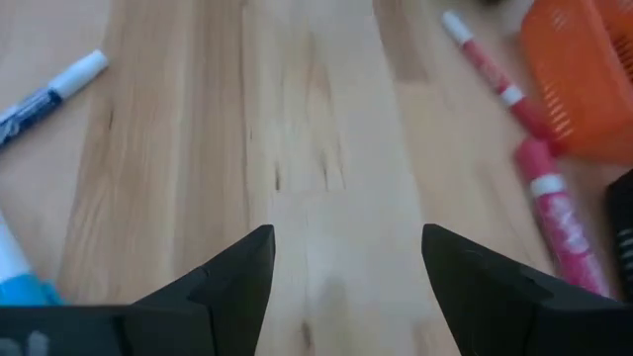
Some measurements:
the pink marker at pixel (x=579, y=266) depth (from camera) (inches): 7
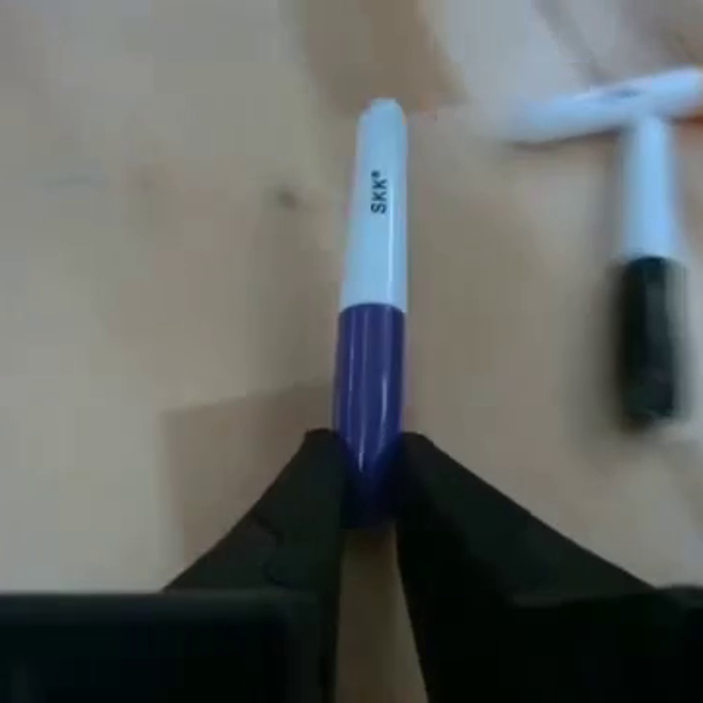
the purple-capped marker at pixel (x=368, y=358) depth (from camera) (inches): 4
